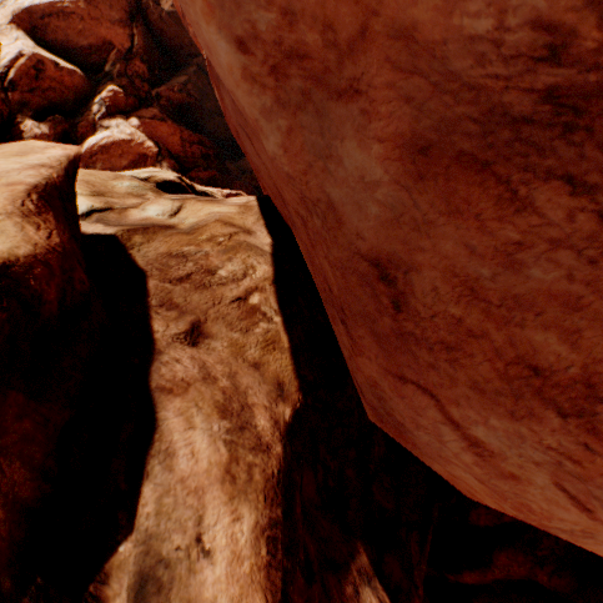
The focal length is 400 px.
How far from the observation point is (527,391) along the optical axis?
3.36m

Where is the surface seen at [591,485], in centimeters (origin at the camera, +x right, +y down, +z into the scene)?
(234, 146, 341)

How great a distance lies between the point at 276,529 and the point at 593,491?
3204 mm

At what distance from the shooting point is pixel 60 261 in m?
4.20

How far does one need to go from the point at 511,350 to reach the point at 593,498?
55.5 inches

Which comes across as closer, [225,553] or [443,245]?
[443,245]

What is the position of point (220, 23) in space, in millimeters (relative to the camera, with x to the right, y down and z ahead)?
(-684, -2346, 3139)

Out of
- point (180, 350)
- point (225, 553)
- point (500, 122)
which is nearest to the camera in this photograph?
point (500, 122)

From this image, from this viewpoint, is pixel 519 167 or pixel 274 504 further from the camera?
pixel 274 504

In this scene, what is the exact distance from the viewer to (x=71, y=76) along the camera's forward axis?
17.6 m

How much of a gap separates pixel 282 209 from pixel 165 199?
3.60 metres

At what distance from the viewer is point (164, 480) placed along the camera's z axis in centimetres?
477

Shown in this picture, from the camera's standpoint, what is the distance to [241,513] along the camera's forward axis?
4733 mm

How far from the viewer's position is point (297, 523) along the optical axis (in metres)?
5.31

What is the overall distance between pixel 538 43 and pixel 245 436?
4866mm

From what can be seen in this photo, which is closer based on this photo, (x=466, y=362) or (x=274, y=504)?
(x=466, y=362)

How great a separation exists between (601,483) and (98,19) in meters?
23.7

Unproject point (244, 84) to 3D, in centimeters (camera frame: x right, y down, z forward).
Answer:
(-55, -206, 359)

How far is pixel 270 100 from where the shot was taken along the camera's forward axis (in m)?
3.62

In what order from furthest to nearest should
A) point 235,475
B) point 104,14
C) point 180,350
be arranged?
point 104,14 → point 180,350 → point 235,475

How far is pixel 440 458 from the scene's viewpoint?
460 centimetres

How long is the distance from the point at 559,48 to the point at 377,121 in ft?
4.20

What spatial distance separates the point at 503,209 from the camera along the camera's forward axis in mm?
2862
